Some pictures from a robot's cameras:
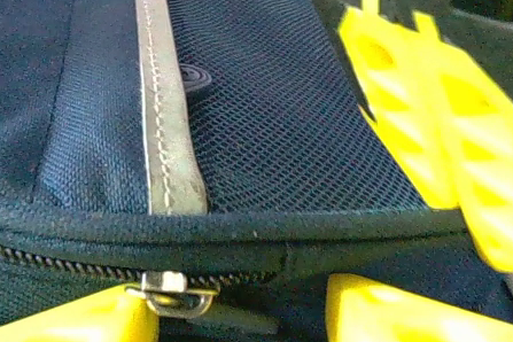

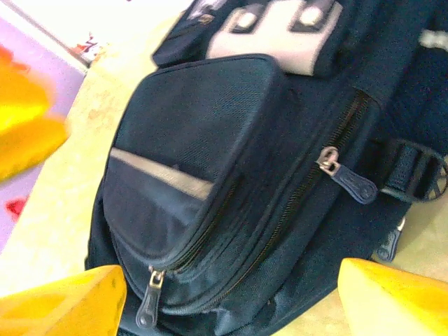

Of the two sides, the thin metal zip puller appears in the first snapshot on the left.
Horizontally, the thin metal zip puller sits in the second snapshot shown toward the right.
